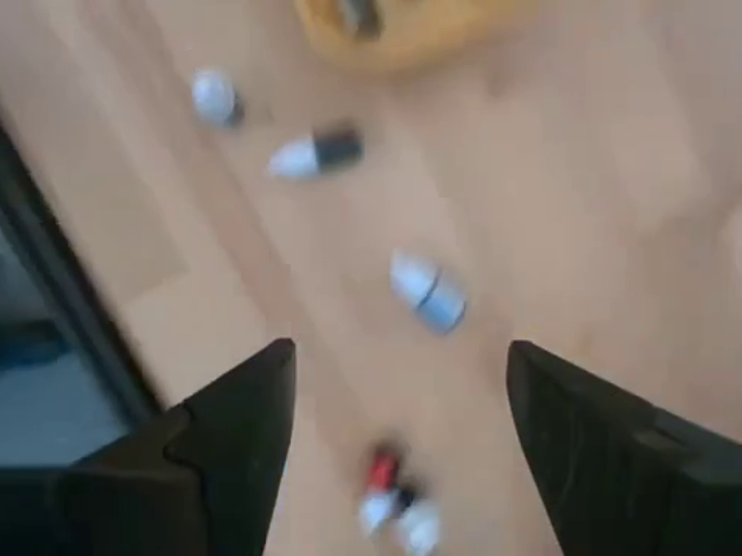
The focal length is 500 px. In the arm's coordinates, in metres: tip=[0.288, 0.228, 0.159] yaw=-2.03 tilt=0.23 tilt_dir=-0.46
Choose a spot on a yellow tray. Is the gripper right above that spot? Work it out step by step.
Yellow tray: pixel (428, 25)
Where the gripper would land: (384, 270)
Offset right in the picture ≈ 0.022 m
Offset up in the picture ≈ 0.127 m
Picture right, in the arm's axes = (cos(yaw), sin(yaw)) = (cos(-2.03), sin(-2.03)) = (-0.443, -0.896)
Picture up, in the arm's axes = (-sin(yaw), cos(yaw)) = (0.896, -0.443)
Move = offset right × picture right + offset up × picture up = 0.022 × (-0.443, -0.896) + 0.127 × (0.896, -0.443) = (0.104, -0.076) m
Goal = tip + move = (0.288, 0.228) + (0.104, -0.076) = (0.392, 0.152) m
Length of the move = √(0.104² + (-0.076)²) = 0.129 m
Lined up (within 0.02 m)? 0.129 ≥ 0.02, so no
